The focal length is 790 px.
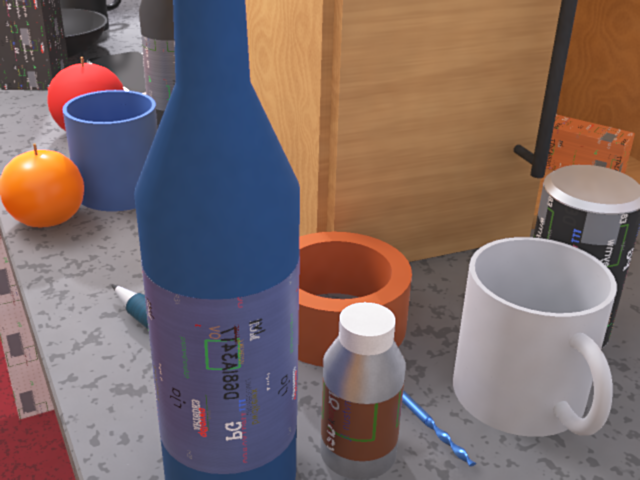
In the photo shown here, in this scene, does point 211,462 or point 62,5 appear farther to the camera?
point 62,5

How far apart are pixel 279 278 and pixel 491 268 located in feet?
0.674

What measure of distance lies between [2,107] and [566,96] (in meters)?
0.656

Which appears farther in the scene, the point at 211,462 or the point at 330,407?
the point at 330,407

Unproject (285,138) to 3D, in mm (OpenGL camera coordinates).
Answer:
(-29, 84, -657)

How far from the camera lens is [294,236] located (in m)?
0.366

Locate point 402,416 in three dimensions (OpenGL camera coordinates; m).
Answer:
(0.053, -0.113, -0.506)

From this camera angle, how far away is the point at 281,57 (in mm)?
631

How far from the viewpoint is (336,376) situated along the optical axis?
43.0 cm

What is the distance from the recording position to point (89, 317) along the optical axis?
0.587 metres

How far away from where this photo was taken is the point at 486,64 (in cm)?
59.1

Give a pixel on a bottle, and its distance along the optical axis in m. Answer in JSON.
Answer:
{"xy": [362, 394], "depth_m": 0.427}

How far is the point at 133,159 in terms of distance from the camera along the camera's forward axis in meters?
0.707

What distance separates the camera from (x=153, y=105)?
2.362 feet

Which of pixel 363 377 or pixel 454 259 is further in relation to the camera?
pixel 454 259

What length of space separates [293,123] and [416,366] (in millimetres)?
218

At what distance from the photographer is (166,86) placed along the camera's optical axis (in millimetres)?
818

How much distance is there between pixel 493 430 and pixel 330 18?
0.293 m
